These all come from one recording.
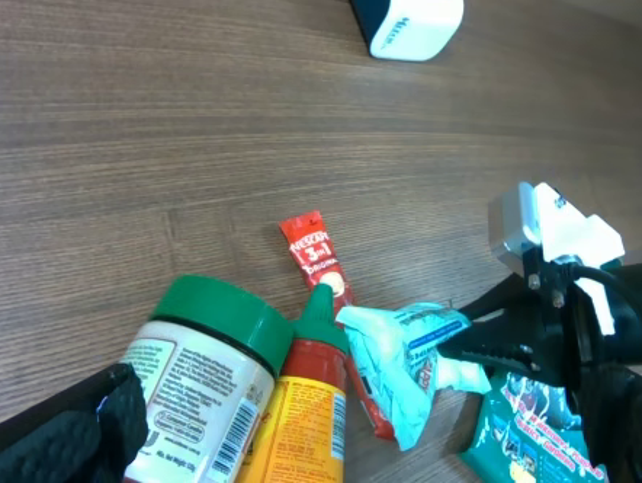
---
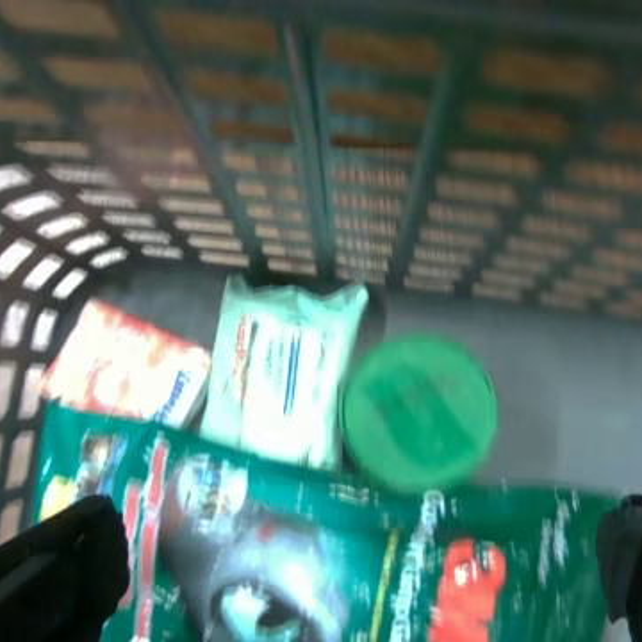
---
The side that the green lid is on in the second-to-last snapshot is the left.
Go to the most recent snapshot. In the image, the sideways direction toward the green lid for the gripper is right.
